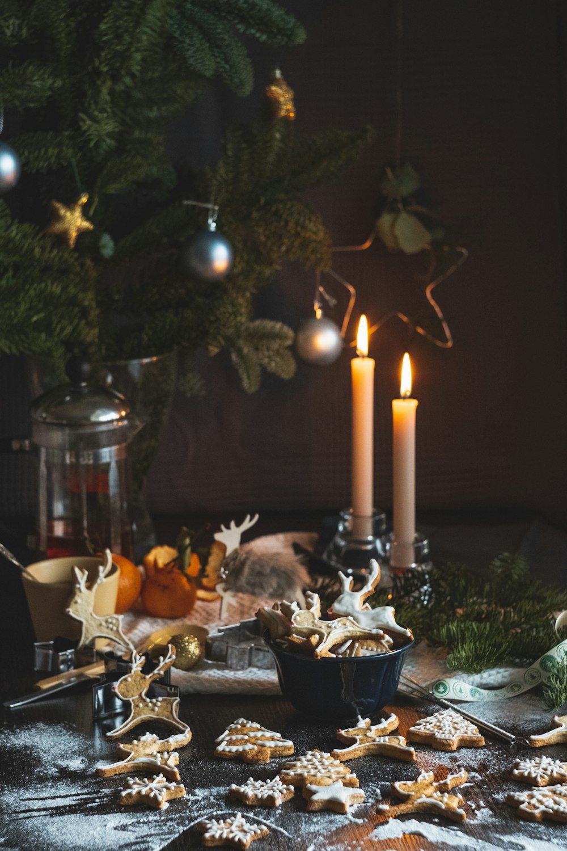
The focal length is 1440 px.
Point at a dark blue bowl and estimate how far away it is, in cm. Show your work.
Location: (338, 682)
Opposite edges: (280, 682), (398, 682)
Span in the image = 398 − 280 = 118 px
Actual span ≈ 9.8 cm
Distance from the camera = focal length × actual span / span in the image = 1440 × 9.8 / 118 = 119.6 cm
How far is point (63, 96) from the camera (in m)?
1.508
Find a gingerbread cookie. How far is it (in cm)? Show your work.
Location: (330, 633)
Opposite edges: (291, 630), (390, 638)
Span in the image = √((390 − 291)² + (638 − 630)²) = 99 px
Actual span ≈ 8.3 cm
Distance from the camera = focal length × actual span / span in the image = 1440 × 8.3 / 99 = 120.7 cm
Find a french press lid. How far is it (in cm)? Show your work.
Location: (81, 413)
Opposite edges: (30, 410), (135, 418)
Span in the image = √((135 − 30)² + (418 − 410)²) = 105 px
Actual span ≈ 10.8 cm
Distance from the camera = focal length × actual span / span in the image = 1440 × 10.8 / 105 = 148.1 cm
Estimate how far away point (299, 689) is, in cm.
120.5
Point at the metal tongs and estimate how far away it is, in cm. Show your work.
Location: (479, 723)
Opposite edges: (401, 680), (529, 746)
Span in the image = √((529 − 401)² + (746 − 680)²) = 144 px
Actual span ≈ 12.5 cm
Distance from the camera = focal length × actual span / span in the image = 1440 × 12.5 / 144 = 125.0 cm
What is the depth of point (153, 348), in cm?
163.9
